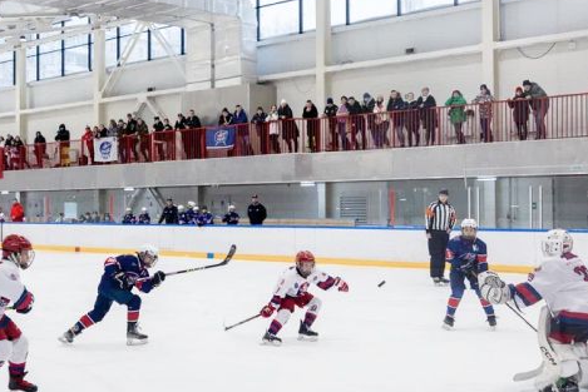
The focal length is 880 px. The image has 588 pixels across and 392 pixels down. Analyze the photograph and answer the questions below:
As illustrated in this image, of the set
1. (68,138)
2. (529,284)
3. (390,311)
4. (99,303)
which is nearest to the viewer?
(529,284)

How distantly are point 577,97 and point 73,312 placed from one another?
38.7 ft

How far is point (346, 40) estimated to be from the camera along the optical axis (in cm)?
2500

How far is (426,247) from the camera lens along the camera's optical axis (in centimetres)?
1633

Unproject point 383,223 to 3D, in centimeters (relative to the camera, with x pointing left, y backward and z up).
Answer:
(-215, -2194, -67)

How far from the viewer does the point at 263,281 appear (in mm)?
13881

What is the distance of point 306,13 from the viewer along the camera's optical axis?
85.6ft

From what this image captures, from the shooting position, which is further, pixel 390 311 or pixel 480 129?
pixel 480 129

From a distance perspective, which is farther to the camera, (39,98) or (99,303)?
(39,98)

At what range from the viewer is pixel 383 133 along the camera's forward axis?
20327mm

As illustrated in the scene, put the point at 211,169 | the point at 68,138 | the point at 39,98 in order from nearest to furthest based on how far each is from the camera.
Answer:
the point at 211,169
the point at 68,138
the point at 39,98

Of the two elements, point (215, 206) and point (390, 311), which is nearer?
point (390, 311)

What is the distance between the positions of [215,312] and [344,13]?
16.6 meters

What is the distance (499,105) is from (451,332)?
11047 mm

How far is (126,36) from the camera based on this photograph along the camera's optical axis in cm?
3040

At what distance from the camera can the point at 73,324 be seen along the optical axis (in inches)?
332

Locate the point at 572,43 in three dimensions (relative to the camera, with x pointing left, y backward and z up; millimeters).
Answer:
(-6317, -20889, 3504)

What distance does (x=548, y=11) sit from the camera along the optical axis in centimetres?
2134

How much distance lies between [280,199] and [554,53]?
8246 millimetres

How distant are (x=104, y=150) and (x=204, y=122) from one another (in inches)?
127

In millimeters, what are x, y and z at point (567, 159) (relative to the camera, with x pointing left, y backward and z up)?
(-5196, -17519, 701)

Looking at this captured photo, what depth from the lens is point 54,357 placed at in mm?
7136

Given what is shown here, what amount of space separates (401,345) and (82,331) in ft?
9.57
